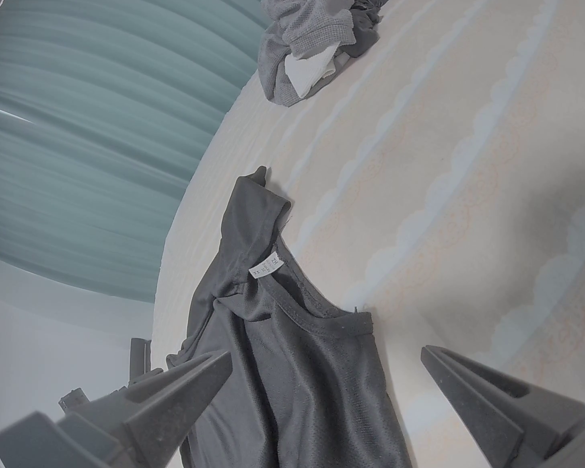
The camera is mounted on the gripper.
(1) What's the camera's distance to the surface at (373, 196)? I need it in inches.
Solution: 5.3 in or so.
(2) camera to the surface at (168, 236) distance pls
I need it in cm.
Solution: It's roughly 129.4 cm from the lens.
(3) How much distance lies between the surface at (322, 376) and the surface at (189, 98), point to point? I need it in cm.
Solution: Straight line: 158.2 cm.
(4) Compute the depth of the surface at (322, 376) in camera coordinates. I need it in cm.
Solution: 11.3 cm.
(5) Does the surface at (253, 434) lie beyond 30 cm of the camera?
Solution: No
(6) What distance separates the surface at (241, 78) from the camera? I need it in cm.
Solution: I'd say 117.2 cm.
